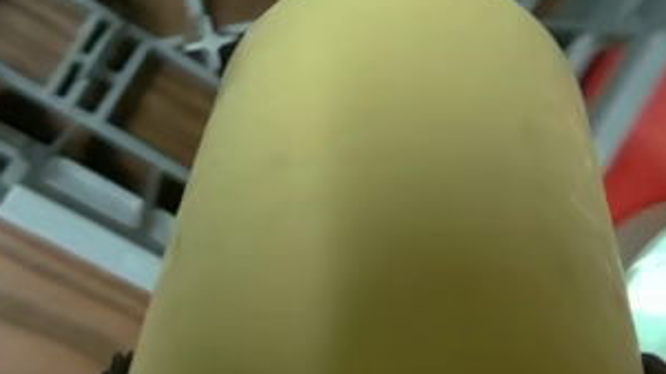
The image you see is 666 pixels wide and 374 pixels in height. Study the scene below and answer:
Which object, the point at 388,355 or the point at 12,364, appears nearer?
the point at 388,355

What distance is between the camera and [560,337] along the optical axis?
2.78 inches

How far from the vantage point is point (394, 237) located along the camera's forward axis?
0.072 m

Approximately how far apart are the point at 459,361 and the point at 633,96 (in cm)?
16.0

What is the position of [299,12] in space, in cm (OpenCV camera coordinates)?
(-0.5, -2.5, 10.1)

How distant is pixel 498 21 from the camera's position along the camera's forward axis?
98mm

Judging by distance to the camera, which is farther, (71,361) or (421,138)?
(71,361)

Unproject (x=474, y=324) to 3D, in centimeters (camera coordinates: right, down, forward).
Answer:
(1.3, 1.3, 6.8)

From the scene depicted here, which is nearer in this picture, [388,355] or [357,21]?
[388,355]

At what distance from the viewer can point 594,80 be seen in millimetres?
229

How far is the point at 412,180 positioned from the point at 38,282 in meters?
0.240

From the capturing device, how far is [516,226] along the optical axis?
0.248 ft

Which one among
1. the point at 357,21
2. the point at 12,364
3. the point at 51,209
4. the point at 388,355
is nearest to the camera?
the point at 388,355

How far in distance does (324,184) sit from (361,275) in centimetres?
1.2

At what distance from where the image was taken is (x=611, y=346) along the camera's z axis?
2.97 inches

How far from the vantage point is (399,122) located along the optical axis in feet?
0.266

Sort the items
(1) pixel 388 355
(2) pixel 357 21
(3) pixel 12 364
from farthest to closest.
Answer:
1. (3) pixel 12 364
2. (2) pixel 357 21
3. (1) pixel 388 355

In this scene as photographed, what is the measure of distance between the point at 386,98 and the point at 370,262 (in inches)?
0.86

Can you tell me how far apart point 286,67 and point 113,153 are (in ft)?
0.619

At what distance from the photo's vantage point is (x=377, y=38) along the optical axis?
0.091 meters

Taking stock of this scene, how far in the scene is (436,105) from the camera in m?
0.083

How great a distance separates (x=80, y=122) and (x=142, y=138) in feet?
0.089

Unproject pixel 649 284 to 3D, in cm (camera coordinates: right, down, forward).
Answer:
(14.9, 4.6, 32.8)
